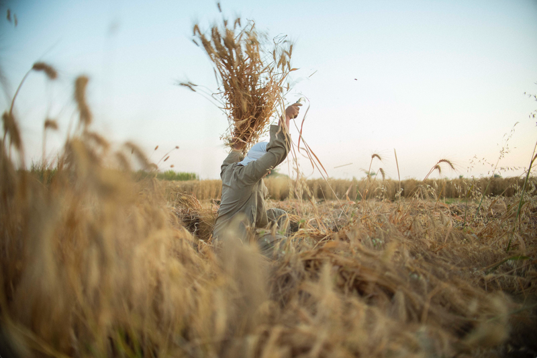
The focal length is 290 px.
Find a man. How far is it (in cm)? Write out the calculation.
Location: (252, 185)
Edge pixels: (225, 240), (295, 103)
Apparent size = √((295 − 225)² + (240 − 103)²) = 154 px
Real size ≈ 118.0 cm
Distance from the camera = focal length × real size ÷ apparent size = 290 × 118.0 ÷ 154 = 222.2 cm
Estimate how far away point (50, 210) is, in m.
0.854
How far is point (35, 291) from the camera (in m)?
0.865
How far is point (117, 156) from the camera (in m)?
0.992
